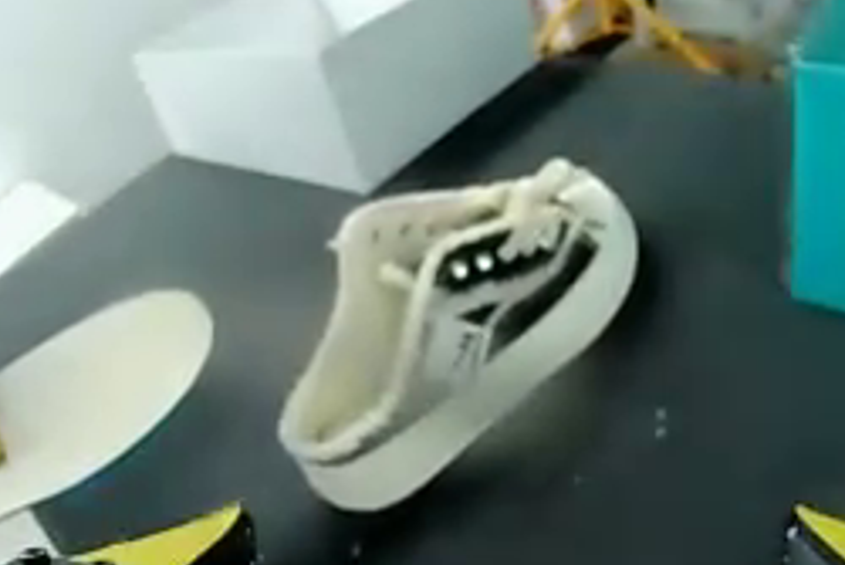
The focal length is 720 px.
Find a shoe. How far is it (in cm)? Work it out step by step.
Location: (478, 292)
Edge pixels: (355, 212), (516, 403)
Size in the image = √((516 - 355)² + (403 - 212)²) = 250 px
Actual size ≈ 14.0 cm
Distance = focal length · actual size / size in the image = 720 · 14.0 / 250 = 40.3 cm
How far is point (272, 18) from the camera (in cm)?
88.1
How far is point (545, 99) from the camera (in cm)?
70.0
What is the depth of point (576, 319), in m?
0.412
